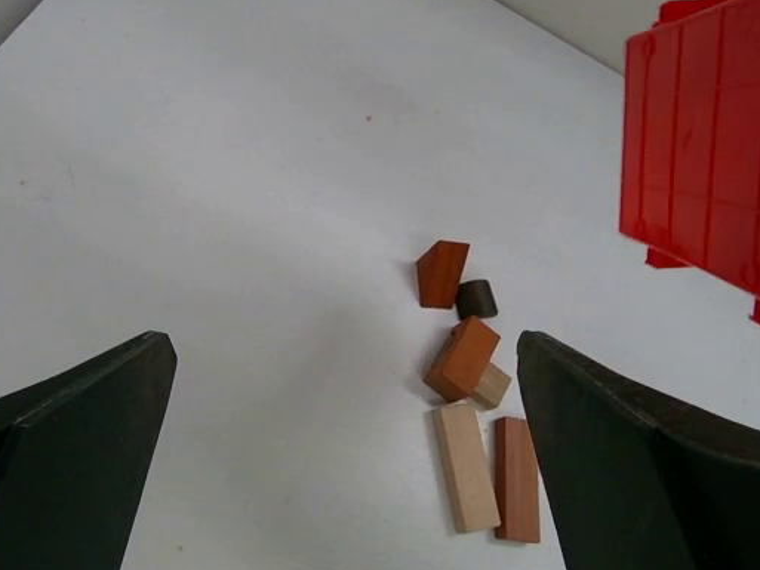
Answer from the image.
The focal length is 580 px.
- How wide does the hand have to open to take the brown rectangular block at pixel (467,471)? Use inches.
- 1.4 inches.
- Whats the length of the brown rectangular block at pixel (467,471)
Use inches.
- 3.4 inches.
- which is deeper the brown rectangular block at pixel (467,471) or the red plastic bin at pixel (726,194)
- The brown rectangular block.
